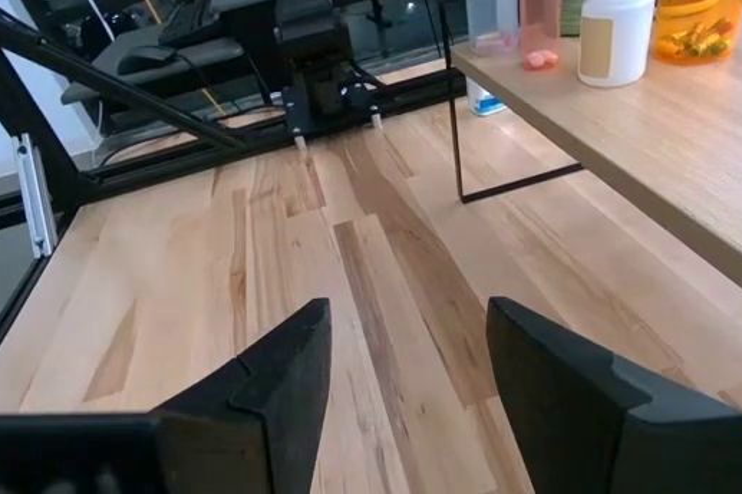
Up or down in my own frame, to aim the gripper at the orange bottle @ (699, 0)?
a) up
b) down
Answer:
a
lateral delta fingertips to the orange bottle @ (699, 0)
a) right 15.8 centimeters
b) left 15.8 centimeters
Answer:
a
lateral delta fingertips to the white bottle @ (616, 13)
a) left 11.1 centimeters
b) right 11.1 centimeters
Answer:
b
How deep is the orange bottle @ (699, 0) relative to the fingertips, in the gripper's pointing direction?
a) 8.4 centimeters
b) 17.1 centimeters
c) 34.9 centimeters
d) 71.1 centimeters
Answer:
b
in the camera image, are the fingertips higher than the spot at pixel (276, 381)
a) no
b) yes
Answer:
b
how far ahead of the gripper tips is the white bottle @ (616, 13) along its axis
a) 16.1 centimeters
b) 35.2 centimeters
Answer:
a
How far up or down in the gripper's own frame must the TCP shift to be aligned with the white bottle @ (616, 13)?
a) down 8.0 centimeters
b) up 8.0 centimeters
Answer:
b
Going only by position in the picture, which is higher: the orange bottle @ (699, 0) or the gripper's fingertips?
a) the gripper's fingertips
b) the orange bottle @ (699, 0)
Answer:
b
